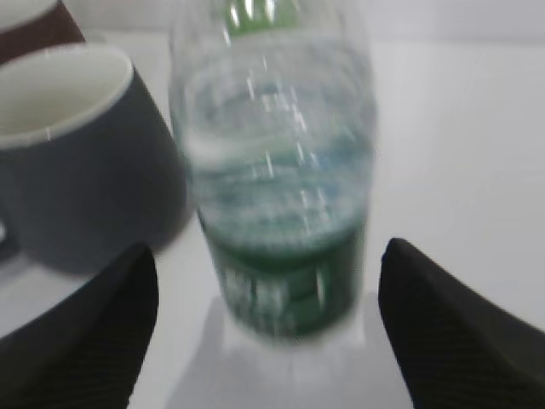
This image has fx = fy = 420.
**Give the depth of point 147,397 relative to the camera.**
~26.5 cm

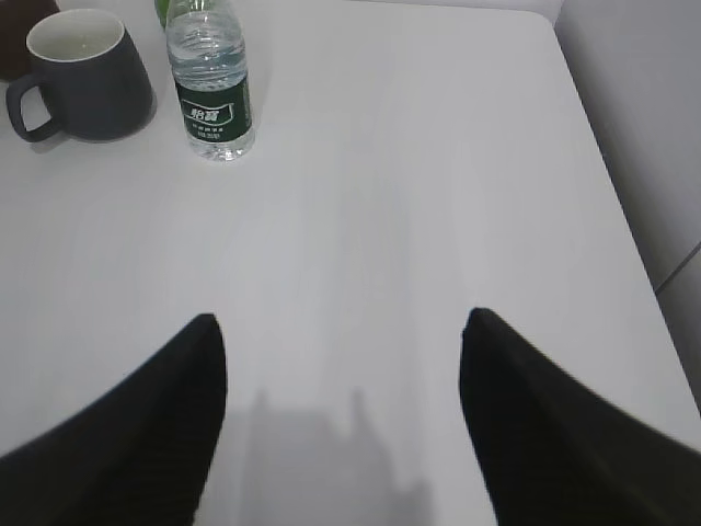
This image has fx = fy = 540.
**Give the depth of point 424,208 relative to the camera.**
~41.5 cm

